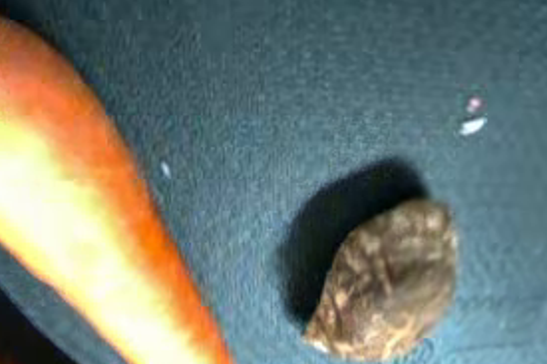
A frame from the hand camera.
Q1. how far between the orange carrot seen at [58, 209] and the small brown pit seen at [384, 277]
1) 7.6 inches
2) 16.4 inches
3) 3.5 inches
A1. 3) 3.5 inches

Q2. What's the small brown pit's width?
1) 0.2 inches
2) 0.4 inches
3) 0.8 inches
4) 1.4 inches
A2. 4) 1.4 inches

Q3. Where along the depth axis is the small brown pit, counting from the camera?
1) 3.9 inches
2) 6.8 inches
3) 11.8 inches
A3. 2) 6.8 inches

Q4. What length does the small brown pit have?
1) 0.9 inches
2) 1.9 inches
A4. 2) 1.9 inches

